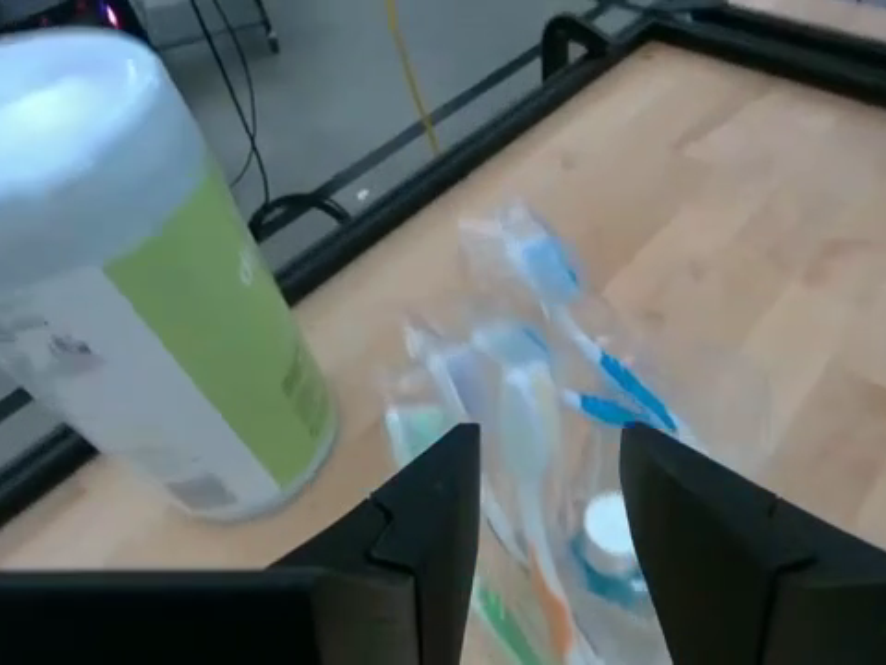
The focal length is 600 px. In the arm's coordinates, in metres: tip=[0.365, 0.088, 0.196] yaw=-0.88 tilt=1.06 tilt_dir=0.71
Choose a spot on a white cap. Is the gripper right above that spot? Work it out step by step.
White cap: at (50, 145)
Where the gripper would land: below the picture
Offset right in the picture ≈ -0.135 m
Offset up in the picture ≈ 0.093 m
Picture right, in the arm's axes = (cos(yaw), sin(yaw)) = (cos(-0.88), sin(-0.88)) = (0.637, -0.771)
Picture up, in the arm's axes = (-sin(yaw), cos(yaw)) = (0.771, 0.637)
Move = offset right * picture right + offset up * picture up = -0.135 * (0.637, -0.771) + 0.093 * (0.771, 0.637) = (-0.014, 0.163) m
Target = tip + move = (0.365, 0.088) + (-0.014, 0.163) = (0.351, 0.251) m
Distance to move = sqrt((-0.014)^2 + 0.163^2) = 0.164 m
Lined up (within 0.02 m)? 0.164 >= 0.02, so no
